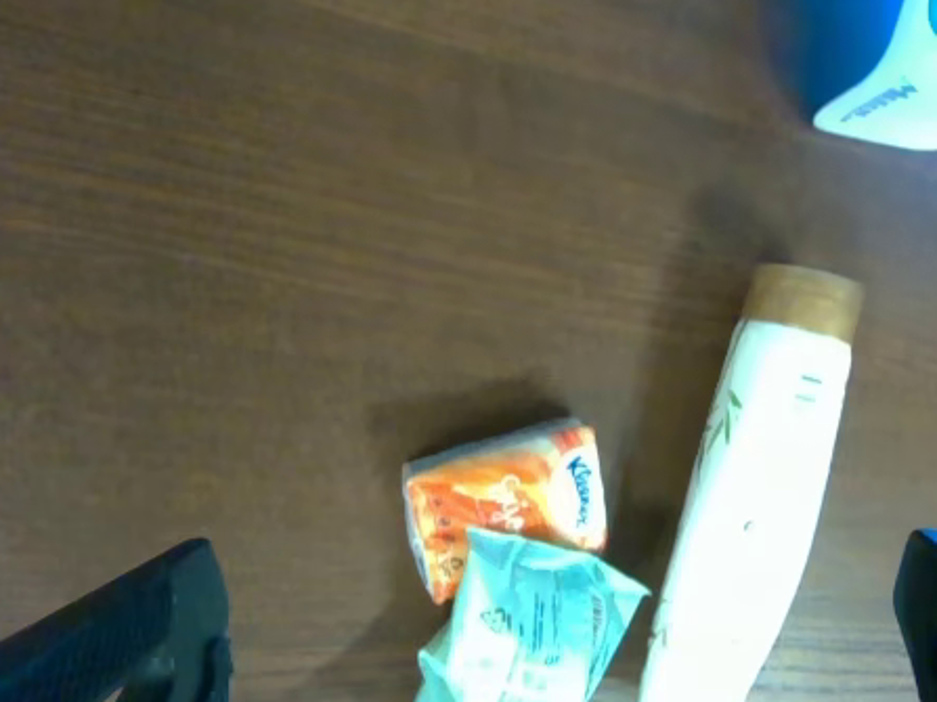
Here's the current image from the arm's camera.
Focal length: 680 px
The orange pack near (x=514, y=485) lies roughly 0.16 m from the fingertips.
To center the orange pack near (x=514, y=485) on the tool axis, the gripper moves 0.02 m left and 0.09 m down.
